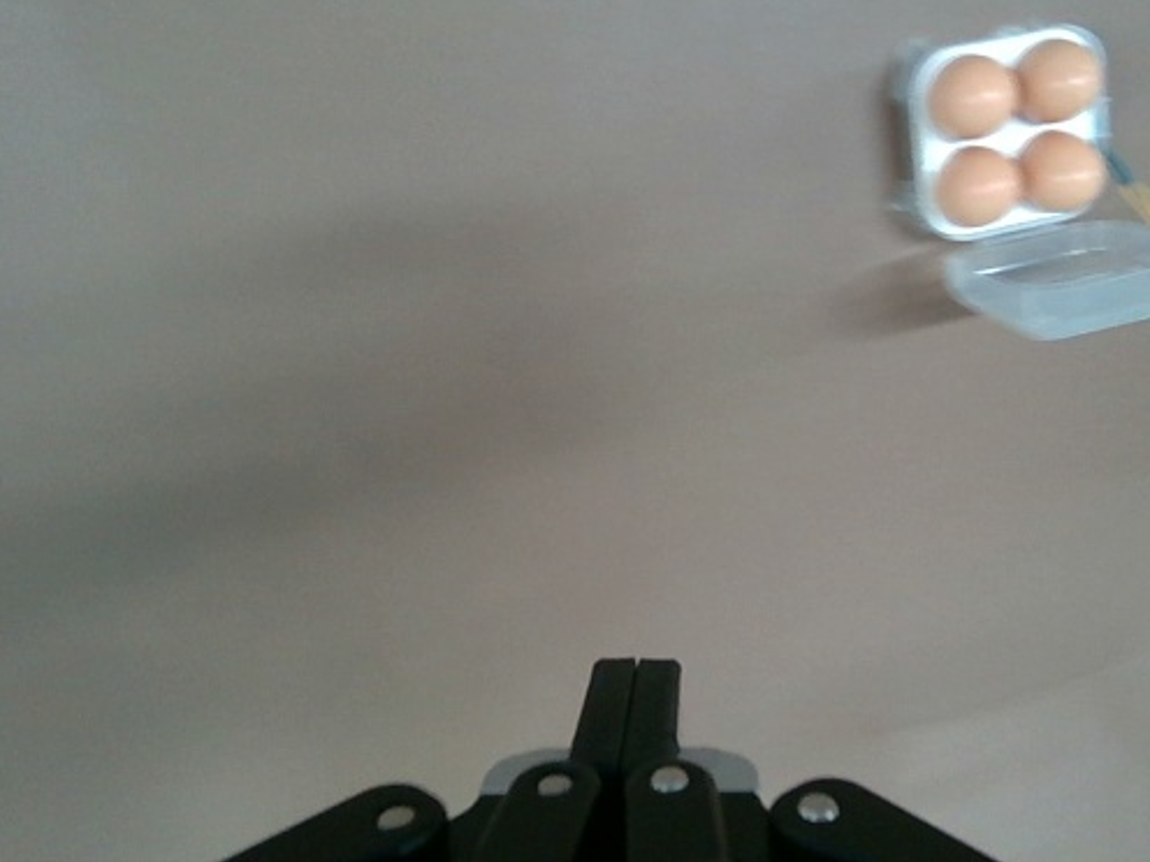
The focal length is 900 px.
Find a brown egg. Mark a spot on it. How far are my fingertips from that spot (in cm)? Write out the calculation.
Where the fingertips would meet: pixel (637, 711), depth ~ 16.4 cm
Brown egg: pixel (972, 96), depth ~ 44.4 cm
Ahead = object depth - fingertip depth = 44.4 - 16.4 = 28.0 cm
Right of the fingertips ~ 14.9 cm
Down from the fingertips ~ -19.9 cm
Total distance = sqrt(ahead**2 + right**2 + down**2) = sqrt(28.0**2 + 14.9**2 + (-19.9)**2) = 37.4 cm
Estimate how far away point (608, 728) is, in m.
0.13
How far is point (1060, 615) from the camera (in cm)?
62.1
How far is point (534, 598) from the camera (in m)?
0.54
